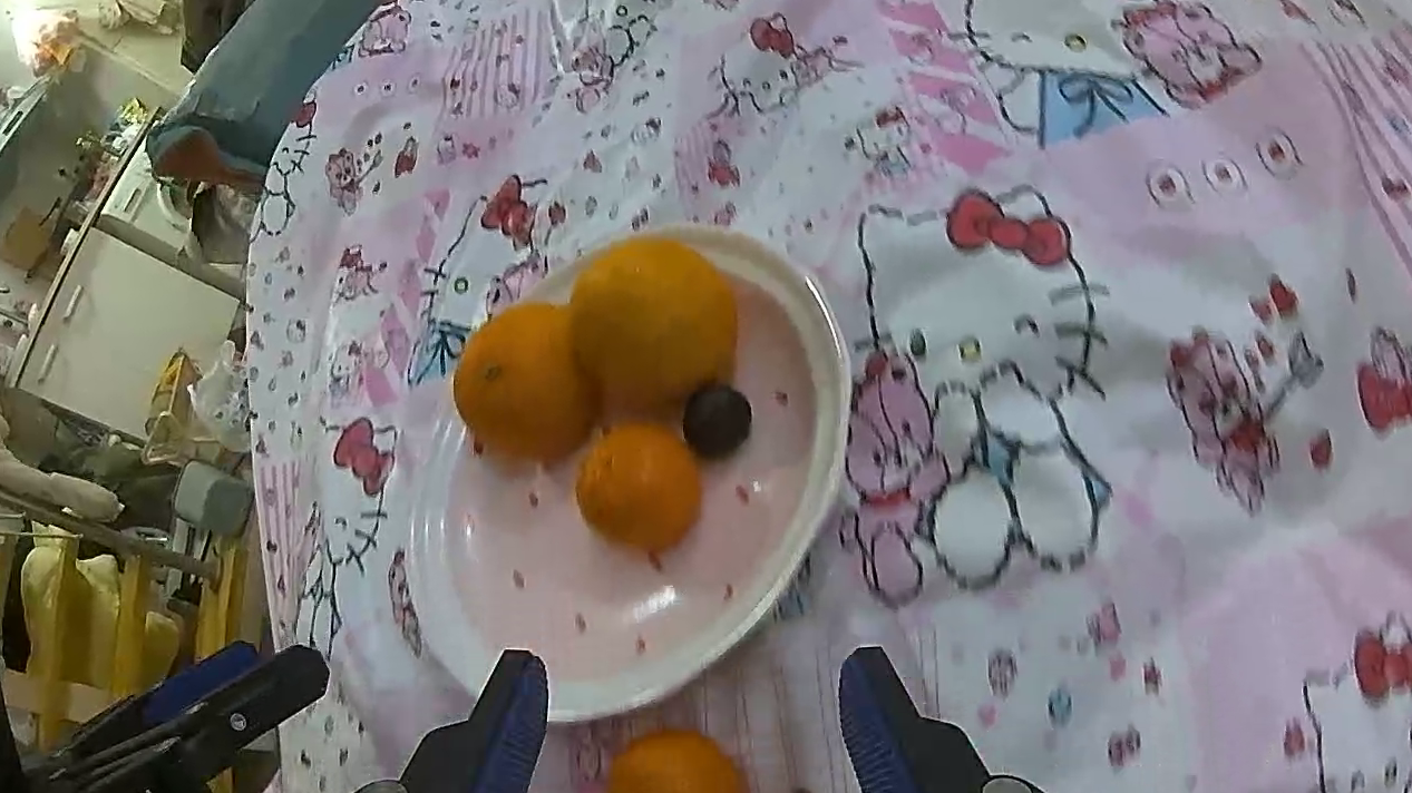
[request] Locate the dark grape with one point.
[reply] (716, 420)
